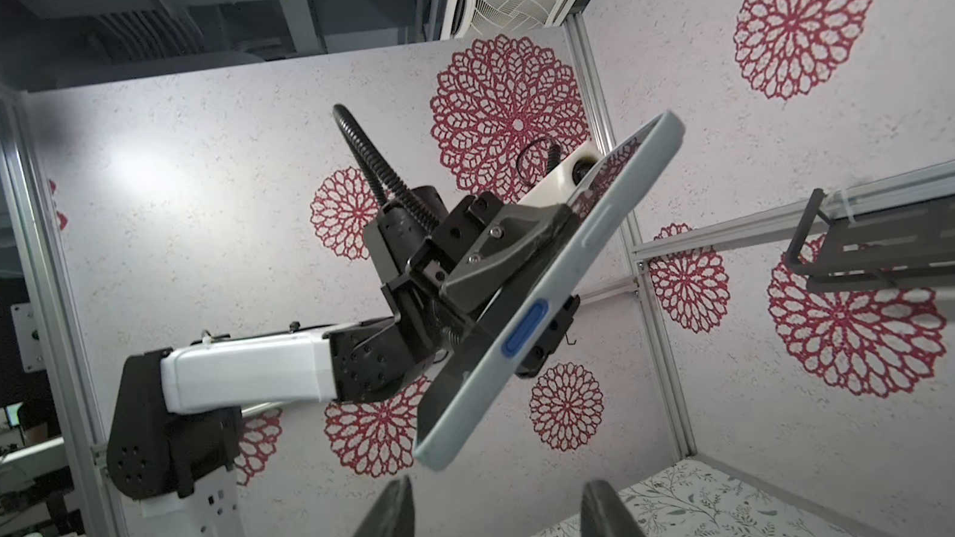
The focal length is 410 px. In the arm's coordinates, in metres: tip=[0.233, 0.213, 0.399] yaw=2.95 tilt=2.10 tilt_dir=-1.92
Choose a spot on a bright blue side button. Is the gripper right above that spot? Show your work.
Bright blue side button: pixel (523, 335)
Going straight down, the gripper lands: below the image
Offset right in the image: about 0.018 m
Offset up in the image: about 0.035 m
Image right, in the arm's axes = (cos(yaw), sin(yaw)) = (cos(2.95), sin(2.95)) = (-0.982, 0.190)
Image up, in the arm's axes = (-sin(yaw), cos(yaw)) = (-0.190, -0.982)
Move = offset right * image right + offset up * image up = 0.018 * (-0.982, 0.190) + 0.035 * (-0.190, -0.982) = (-0.024, -0.031) m
New position = tip + move = (0.233, 0.213) + (-0.024, -0.031) = (0.209, 0.182) m
Length of the move = sqrt((-0.024)^2 + (-0.031)^2) = 0.039 m
Lined up (within 0.02 m)? 0.039 >= 0.02, so no
